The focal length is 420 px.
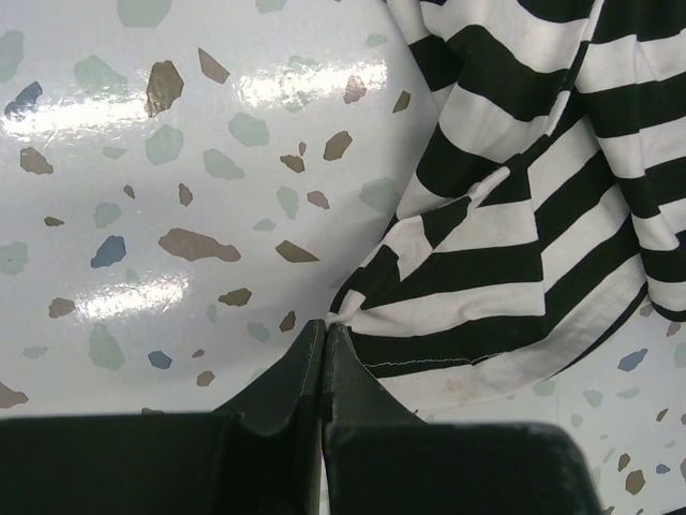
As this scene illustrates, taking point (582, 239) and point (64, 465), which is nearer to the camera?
point (64, 465)

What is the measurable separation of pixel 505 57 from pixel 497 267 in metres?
0.09

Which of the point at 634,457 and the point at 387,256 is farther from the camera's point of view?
the point at 634,457

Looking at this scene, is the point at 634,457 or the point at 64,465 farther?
the point at 634,457

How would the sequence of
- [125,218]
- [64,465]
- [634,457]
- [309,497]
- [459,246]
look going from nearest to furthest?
[64,465] → [309,497] → [125,218] → [459,246] → [634,457]

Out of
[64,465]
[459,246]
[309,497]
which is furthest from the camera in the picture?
[459,246]

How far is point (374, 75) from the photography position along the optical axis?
0.544 ft

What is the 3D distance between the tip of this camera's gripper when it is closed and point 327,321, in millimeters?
19

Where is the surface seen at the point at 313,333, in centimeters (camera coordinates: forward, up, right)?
(12.8, -2.2, -1.1)

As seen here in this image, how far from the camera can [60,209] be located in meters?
0.15

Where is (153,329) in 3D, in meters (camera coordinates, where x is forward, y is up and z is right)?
(0.172, -0.028, -0.081)

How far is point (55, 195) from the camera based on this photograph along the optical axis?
0.15m

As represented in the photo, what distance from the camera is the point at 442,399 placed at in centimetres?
20.6

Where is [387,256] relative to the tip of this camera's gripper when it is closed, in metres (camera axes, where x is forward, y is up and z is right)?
(0.015, 0.026, 0.023)

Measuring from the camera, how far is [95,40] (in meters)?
0.14

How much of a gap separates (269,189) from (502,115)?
0.09 meters

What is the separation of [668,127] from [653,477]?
0.22 m

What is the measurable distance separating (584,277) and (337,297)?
13.0 centimetres

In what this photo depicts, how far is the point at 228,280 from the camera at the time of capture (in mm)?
174

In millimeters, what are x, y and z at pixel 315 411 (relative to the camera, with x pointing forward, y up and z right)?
(78, -28, -6)

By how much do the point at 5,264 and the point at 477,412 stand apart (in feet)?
0.72

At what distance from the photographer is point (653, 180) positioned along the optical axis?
19.5cm

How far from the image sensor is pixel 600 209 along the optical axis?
200mm

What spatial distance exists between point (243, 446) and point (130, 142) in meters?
0.15

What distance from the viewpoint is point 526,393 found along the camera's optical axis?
22.3cm

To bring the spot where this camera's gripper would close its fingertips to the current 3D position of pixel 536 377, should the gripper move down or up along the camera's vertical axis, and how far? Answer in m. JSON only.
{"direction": "down", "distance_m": 0.034}

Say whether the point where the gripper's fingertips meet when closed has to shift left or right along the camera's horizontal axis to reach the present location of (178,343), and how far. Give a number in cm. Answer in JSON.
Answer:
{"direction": "left", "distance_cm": 6.4}
